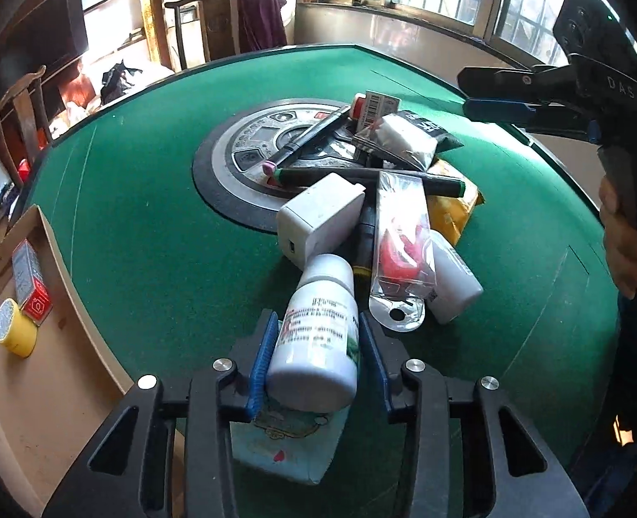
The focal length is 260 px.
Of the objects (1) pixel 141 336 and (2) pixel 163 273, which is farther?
(2) pixel 163 273

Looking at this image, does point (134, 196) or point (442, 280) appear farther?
point (134, 196)

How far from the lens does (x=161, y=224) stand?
178 millimetres

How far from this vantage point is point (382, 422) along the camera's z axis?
4.56 inches

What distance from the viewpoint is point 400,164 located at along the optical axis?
0.18 metres

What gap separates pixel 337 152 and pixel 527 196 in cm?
23.6

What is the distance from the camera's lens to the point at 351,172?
0.17 metres

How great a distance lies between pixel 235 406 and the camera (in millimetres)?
63

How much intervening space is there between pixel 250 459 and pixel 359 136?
0.775 feet

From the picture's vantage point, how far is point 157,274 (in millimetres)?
155

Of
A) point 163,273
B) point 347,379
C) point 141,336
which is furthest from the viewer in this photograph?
point 163,273

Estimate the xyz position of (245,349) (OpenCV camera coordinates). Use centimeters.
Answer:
(-2.6, 3.2, 8.6)

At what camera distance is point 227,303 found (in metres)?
0.15

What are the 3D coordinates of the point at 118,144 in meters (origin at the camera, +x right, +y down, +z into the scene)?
(-0.275, -0.157, 0.247)

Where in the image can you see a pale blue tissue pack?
[286,447]

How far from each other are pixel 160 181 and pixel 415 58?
142.9 centimetres

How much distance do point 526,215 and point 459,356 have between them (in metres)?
0.19

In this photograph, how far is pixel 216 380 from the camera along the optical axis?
0.222ft

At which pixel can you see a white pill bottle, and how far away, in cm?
(320, 334), 8.8 cm

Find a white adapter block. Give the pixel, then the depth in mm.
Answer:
(320, 217), 129 mm

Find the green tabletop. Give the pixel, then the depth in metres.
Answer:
(152, 217), 0.181 metres

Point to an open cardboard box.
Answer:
[61,393]

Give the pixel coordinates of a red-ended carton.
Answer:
(29, 280)
